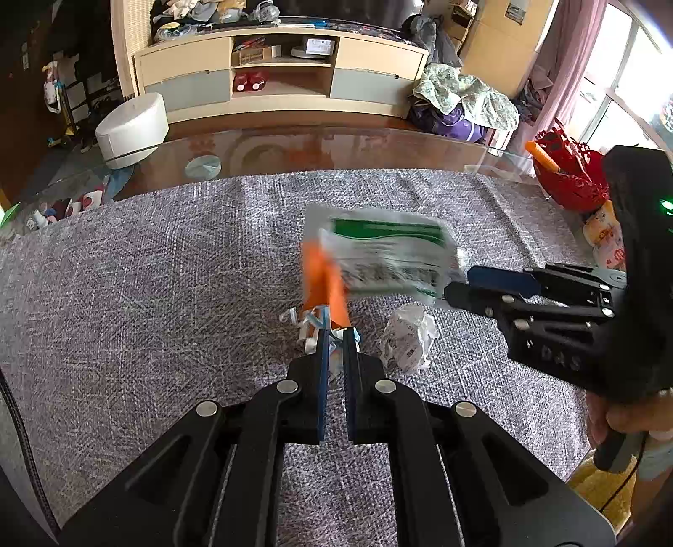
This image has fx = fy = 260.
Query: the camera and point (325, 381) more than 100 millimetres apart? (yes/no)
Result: no
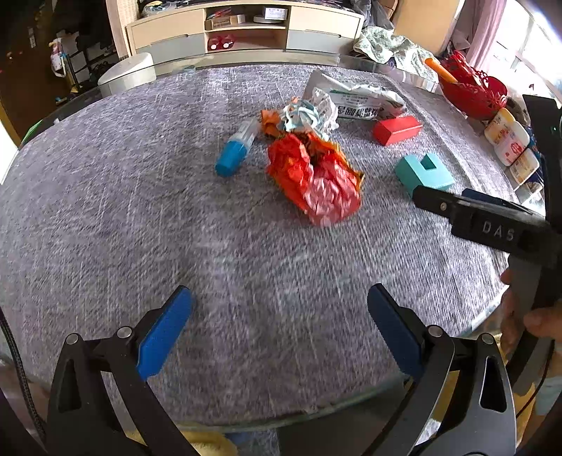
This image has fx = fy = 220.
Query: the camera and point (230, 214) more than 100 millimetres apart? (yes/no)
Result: yes
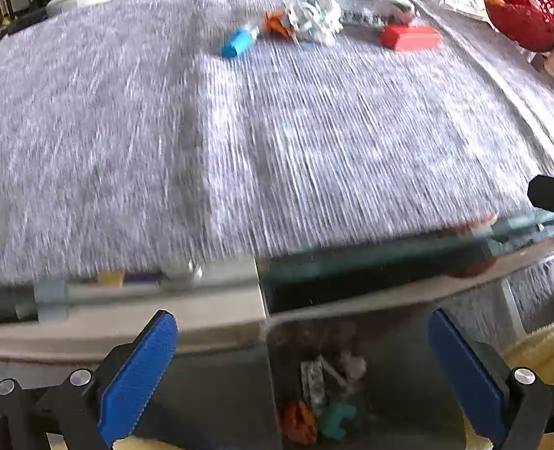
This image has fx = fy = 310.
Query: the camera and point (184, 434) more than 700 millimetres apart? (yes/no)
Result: no
